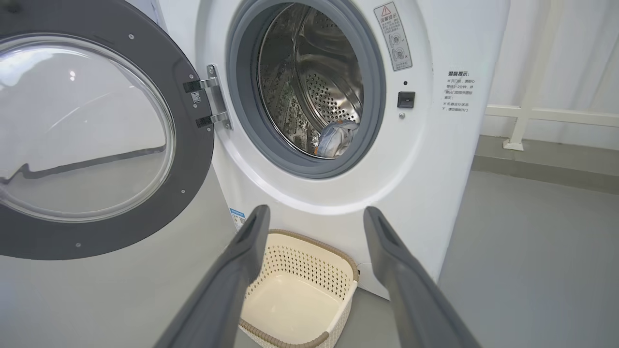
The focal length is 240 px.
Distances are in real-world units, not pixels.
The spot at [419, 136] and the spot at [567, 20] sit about 95.0 centimeters from each other.
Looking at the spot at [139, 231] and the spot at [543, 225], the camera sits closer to the spot at [139, 231].
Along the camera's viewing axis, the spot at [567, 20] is 74.1 centimeters out.
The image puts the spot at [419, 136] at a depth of 34.2 centimeters.
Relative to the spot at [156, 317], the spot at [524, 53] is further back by 25.8 centimeters.
